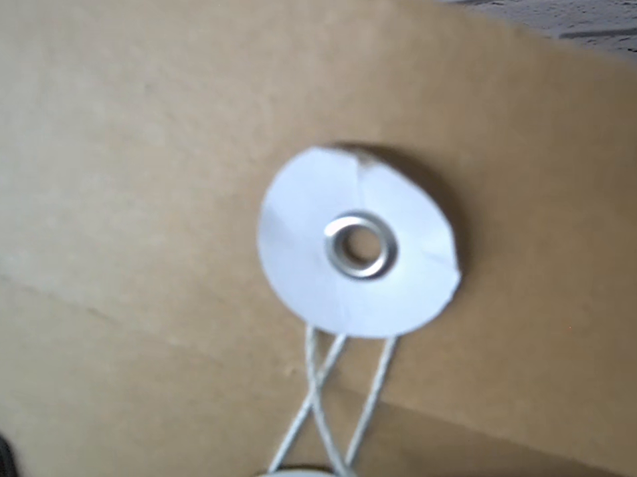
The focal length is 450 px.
The distance from the camera to the spot at pixel (x=391, y=371) comes out to 67mm.
The spot at pixel (x=33, y=329) appears at a camera distance of 81mm.
The z-distance from the camera to the spot at pixel (x=415, y=215) is 50mm.
The distance from the camera to the spot at pixel (x=387, y=436) is 79mm.
The spot at pixel (x=415, y=215) and the spot at pixel (x=63, y=317) are 58mm apart.
